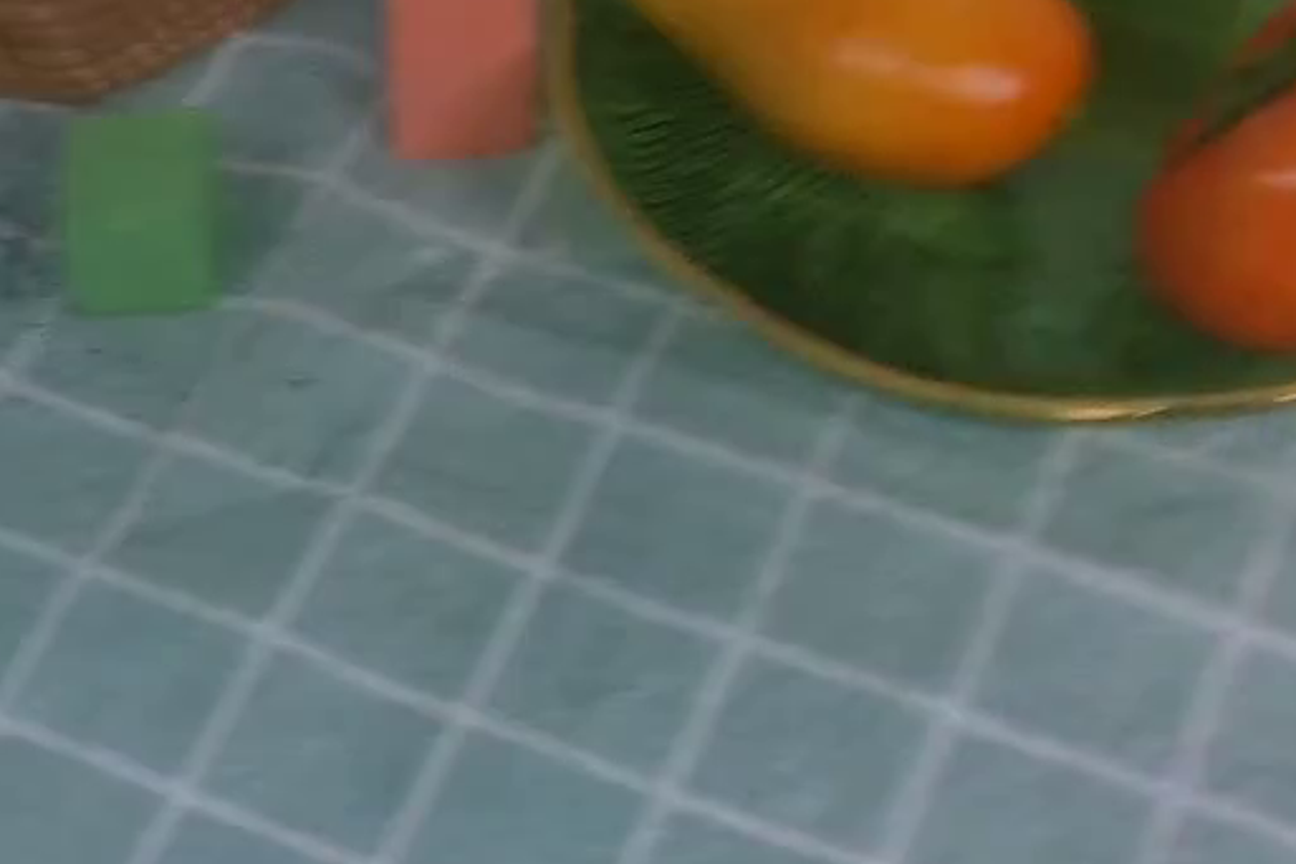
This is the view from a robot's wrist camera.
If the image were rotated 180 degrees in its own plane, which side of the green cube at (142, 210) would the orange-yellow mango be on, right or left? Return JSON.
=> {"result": "left"}
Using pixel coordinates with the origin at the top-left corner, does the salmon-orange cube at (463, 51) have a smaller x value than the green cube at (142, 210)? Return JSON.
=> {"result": "no"}
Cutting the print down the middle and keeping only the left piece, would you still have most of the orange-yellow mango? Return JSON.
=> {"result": "no"}
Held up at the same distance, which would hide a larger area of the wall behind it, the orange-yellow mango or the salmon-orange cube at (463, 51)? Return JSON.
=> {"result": "the orange-yellow mango"}
